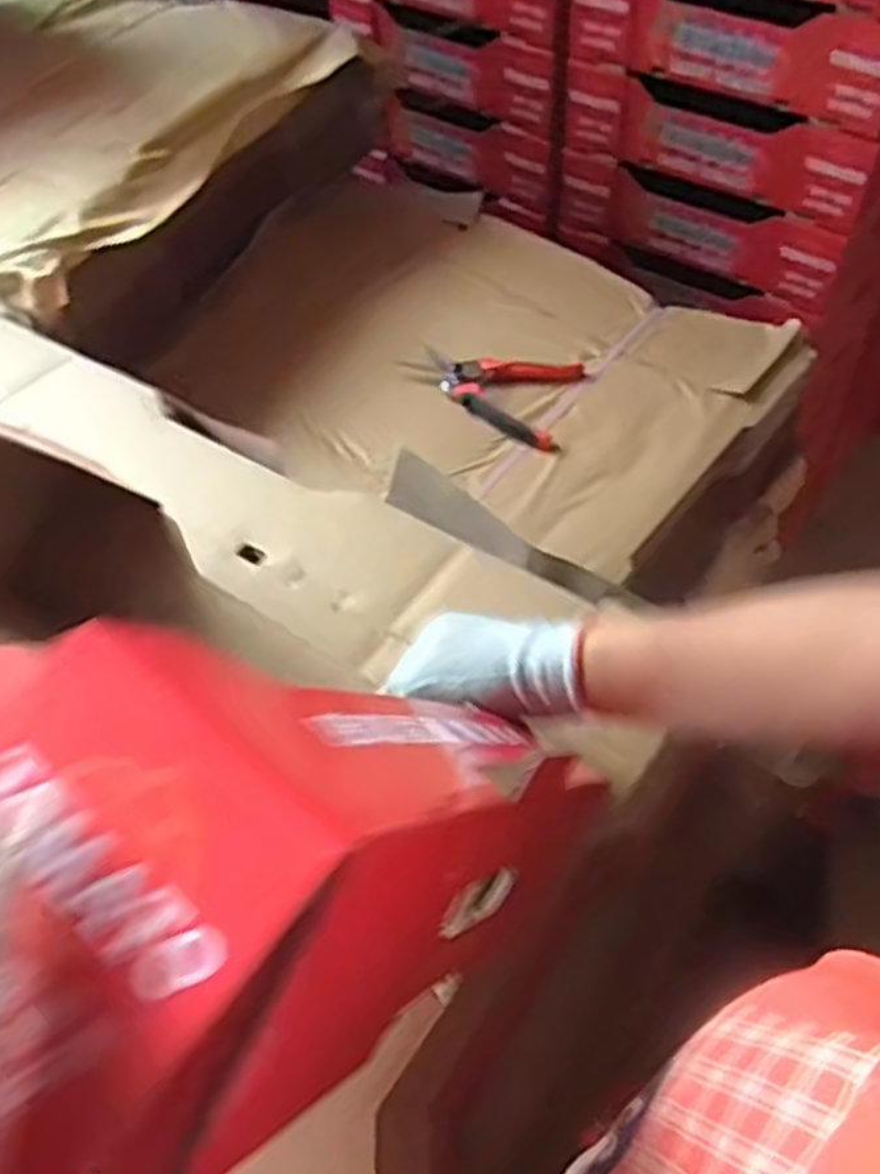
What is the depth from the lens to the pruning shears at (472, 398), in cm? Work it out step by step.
Edges: (409, 366), (585, 381)
Actual size across the view ~ 17.3 cm
Size in pixels = sqrt((585 - 409)**2 + (381 - 366)**2) = 177 px
Focal length ~ 900 px
Depth = focal length * actual size / size in pixels = 900 * 17.3 / 177 = 88.0 cm
